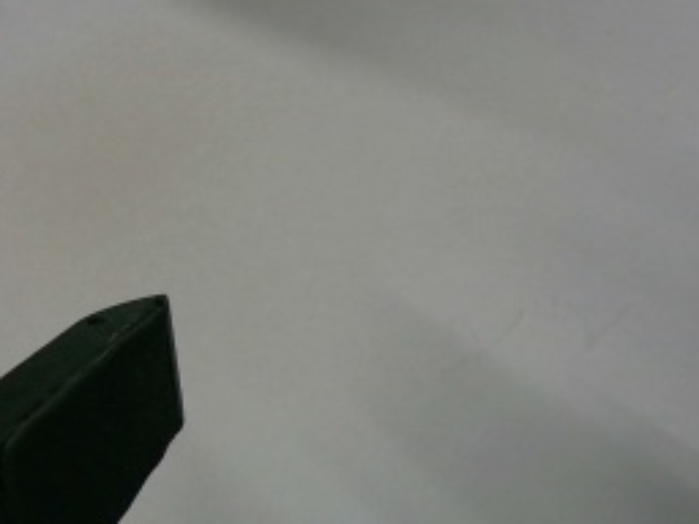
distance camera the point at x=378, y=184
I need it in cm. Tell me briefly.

In camera coordinates, the point at x=378, y=184 has a depth of 19 cm.

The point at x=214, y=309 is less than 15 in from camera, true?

Yes.

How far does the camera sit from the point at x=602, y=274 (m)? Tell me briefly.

Measured from the camera, the point at x=602, y=274 is 0.15 m away.

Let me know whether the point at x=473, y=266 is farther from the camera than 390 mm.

No.

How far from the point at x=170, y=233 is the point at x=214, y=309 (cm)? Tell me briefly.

Measured point to point, the point at x=214, y=309 and the point at x=170, y=233 are 4 cm apart.

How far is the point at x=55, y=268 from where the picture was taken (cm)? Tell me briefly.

The camera is separated from the point at x=55, y=268 by 21 cm.

